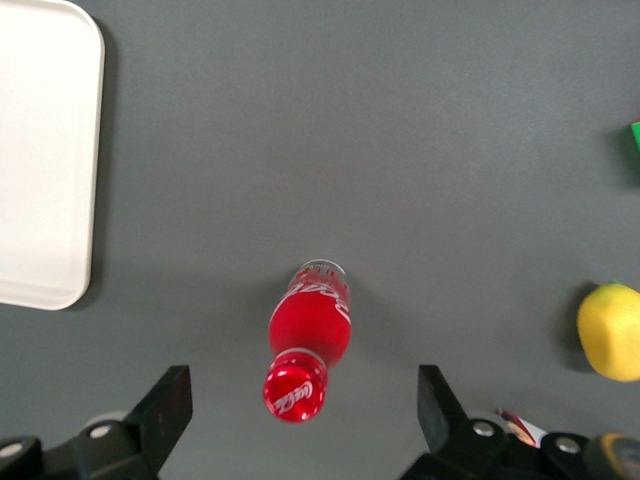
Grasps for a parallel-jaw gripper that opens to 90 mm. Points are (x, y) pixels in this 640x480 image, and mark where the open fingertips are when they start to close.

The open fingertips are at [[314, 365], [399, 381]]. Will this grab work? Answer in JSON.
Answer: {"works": false, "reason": "finger_hits_object"}

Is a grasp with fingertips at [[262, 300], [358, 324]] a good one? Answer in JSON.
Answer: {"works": false, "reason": "misses"}

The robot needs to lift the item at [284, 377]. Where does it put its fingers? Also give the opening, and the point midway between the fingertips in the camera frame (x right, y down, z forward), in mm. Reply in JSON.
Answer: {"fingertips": [[252, 356], [347, 374]], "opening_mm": 49, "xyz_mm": [-13, 63, 194]}

